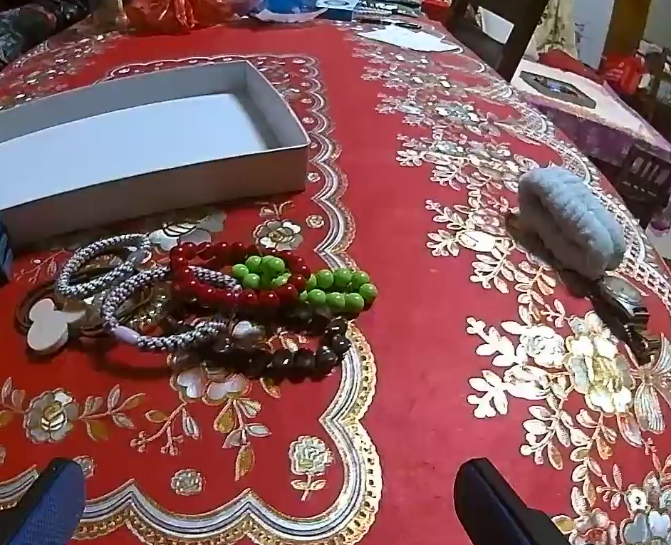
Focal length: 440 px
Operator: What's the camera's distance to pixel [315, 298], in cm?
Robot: Roughly 20.5 cm from the viewpoint.
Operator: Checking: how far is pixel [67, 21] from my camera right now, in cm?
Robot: It's roughly 90.9 cm from the lens.
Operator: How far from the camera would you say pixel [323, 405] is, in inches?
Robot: That's 7.0 in.
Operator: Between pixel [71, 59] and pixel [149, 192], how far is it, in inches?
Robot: I get 21.7 in.
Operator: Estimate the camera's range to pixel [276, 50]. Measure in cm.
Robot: Roughly 56.3 cm.
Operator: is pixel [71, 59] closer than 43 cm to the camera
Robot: No.
